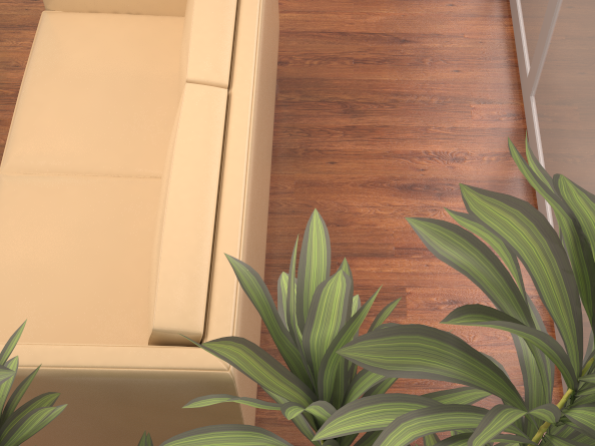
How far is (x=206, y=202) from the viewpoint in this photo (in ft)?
7.56

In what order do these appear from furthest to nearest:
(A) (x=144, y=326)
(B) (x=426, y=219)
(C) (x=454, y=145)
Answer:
(C) (x=454, y=145)
(A) (x=144, y=326)
(B) (x=426, y=219)

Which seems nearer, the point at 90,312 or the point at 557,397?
the point at 90,312

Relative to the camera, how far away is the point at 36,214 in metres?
2.79

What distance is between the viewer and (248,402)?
134 cm

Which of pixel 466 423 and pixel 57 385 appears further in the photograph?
pixel 57 385

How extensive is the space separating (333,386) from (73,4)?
2.30 meters

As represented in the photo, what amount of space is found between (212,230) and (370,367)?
1.27 meters

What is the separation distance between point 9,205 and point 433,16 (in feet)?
6.64

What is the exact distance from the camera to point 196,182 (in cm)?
233

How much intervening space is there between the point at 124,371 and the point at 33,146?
1161 mm

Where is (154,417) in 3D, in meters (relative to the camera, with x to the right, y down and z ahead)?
(-0.37, 0.50, 2.26)

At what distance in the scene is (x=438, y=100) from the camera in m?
3.60

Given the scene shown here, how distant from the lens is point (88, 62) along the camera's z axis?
316cm

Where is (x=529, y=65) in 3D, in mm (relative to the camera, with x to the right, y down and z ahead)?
(918, -621, 3503)

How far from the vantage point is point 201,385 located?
6.87ft

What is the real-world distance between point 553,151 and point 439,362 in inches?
85.5

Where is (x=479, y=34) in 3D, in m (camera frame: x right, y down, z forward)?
(0.78, -0.81, 3.82)

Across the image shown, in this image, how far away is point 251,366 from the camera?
4.65 feet

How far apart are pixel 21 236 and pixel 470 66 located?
197cm

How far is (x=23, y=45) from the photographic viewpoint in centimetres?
382

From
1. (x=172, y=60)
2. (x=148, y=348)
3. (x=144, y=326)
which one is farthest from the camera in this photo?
(x=172, y=60)

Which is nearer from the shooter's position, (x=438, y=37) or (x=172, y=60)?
(x=172, y=60)
